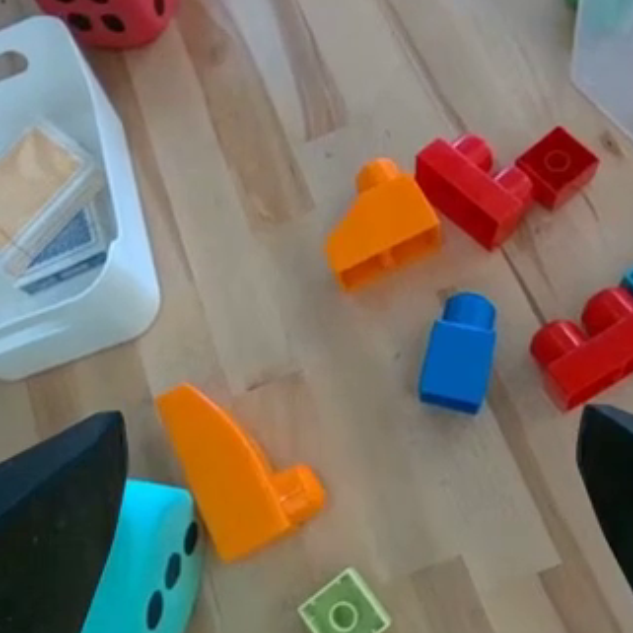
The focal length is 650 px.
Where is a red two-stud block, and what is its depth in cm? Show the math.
Location: (590, 359)
Edge pixels: (584, 310), (624, 376)
Apparent span = sqrt((624 - 584)**2 + (376 - 310)**2) = 77 px
True span ~ 4.0 cm
Depth = focal length * true span / apparent span = 650 * 4.0 / 77 = 33.8 cm
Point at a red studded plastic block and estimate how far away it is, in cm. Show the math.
Location: (559, 162)
Edge pixels: (534, 146), (579, 190)
Apparent span = sqrt((579 - 534)**2 + (190 - 146)**2) = 63 px
True span ~ 3.5 cm
Depth = focal length * true span / apparent span = 650 * 3.5 / 63 = 36.1 cm
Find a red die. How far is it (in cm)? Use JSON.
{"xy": [117, 14], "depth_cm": 43.4}
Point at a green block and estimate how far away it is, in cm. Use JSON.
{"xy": [344, 616], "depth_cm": 31.0}
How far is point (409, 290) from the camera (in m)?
0.370
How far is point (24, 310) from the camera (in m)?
0.408
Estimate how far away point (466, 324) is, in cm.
32.8
